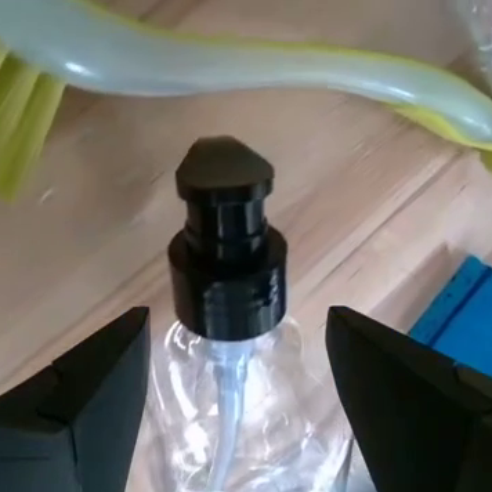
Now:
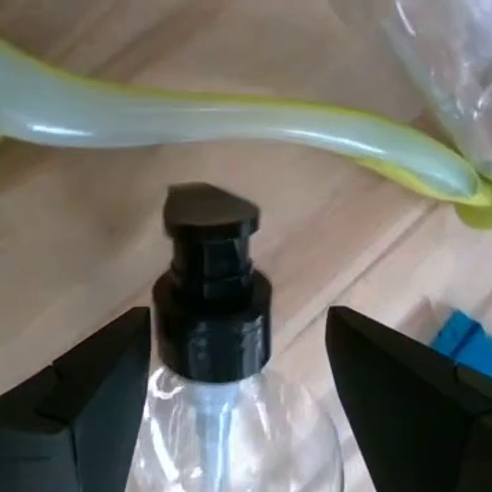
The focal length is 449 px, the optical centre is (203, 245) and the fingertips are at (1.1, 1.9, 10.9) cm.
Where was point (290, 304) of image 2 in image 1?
[315, 252]
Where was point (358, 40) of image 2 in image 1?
out of view
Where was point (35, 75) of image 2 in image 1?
[89, 20]
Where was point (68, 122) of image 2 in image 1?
[121, 69]
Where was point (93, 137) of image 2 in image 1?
[141, 85]
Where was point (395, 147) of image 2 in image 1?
[428, 93]
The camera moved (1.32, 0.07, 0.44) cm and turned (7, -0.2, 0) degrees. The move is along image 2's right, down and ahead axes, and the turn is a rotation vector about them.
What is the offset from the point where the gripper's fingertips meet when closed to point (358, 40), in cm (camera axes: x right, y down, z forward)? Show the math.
Same point in image 1: out of view, so can't triangulate
Depth ≈ 15.2 cm
Right of the camera = (x − centre x) × depth ÷ focal length = (358 − 203) × 15.2 ÷ 449 = 5.2 cm
Down from the camera = (y − centre y) × depth ÷ focal length = (40 − 245) × 15.2 ÷ 449 = -6.9 cm
From the fingertips = (right, down, depth) − fingertips = (5.2, -6.9, 15.2) − (1.1, 1.9, 10.9) = (4.1, -8.8, 4.3) cm
If I closed now, would that point be between the fingertips? no
